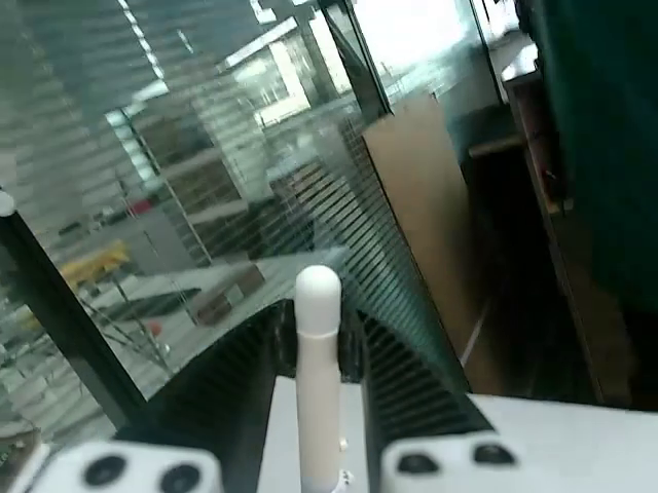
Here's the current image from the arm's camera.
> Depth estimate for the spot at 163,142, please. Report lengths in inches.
about 31.4in
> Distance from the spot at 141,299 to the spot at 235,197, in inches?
about 10.5in
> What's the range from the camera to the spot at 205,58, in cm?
about 87.5cm
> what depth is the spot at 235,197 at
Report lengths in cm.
about 90.5cm
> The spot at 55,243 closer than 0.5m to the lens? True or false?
false
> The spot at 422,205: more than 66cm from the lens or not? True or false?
true
